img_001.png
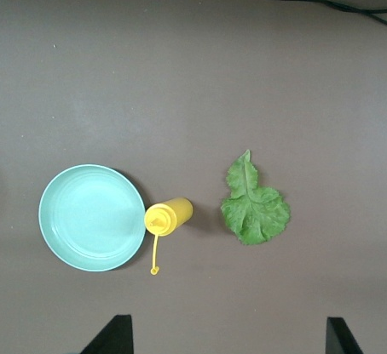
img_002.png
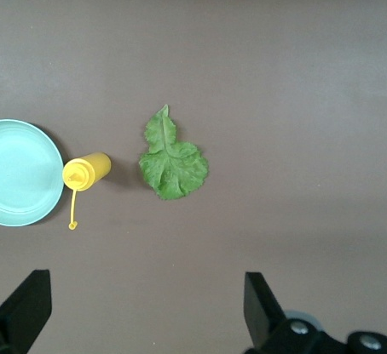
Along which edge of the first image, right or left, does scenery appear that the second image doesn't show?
left

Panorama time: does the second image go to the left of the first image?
no

